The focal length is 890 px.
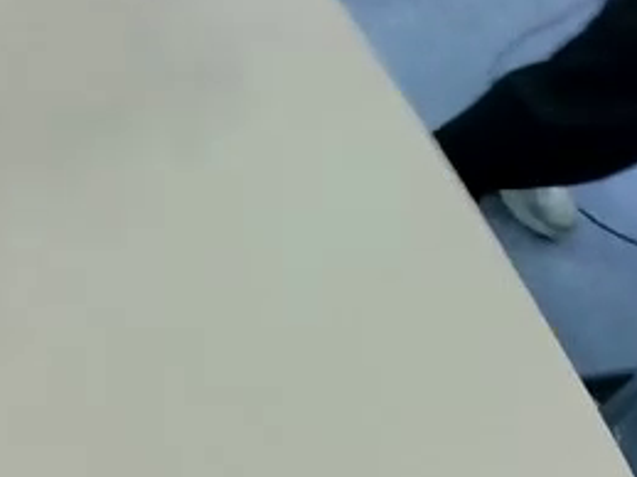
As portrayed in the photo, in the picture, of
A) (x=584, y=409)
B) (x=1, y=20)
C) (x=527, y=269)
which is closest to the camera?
(x=1, y=20)

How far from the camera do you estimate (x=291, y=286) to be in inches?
22.42

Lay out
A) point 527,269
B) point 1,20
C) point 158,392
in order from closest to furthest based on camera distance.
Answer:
point 158,392 < point 1,20 < point 527,269

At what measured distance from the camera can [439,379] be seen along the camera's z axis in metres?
0.584

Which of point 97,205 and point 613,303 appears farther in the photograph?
point 613,303

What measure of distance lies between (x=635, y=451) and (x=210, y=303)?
85.1 cm

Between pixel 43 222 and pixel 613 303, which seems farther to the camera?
pixel 613 303

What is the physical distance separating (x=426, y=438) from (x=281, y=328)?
11.9 cm

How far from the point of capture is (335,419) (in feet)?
1.800

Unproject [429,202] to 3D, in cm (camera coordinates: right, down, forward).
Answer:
(7.8, -2.6, 62.9)

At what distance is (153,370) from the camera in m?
0.520

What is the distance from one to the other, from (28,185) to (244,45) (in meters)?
0.187

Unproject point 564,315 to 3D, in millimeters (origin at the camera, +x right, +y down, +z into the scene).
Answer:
(496, 151, 1750)

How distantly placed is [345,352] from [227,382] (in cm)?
8.1

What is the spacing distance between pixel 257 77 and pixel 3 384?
27.2 cm

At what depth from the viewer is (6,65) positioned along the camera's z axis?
0.555 metres

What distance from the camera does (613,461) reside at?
0.613m

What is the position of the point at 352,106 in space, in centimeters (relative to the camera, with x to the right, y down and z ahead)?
(2.5, -9.4, 63.6)

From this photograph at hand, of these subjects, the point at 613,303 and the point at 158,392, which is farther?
the point at 613,303

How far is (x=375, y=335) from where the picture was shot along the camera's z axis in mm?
578

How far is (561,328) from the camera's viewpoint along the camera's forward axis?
1736mm

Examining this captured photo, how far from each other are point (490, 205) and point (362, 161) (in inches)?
47.27

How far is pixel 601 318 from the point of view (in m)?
1.782
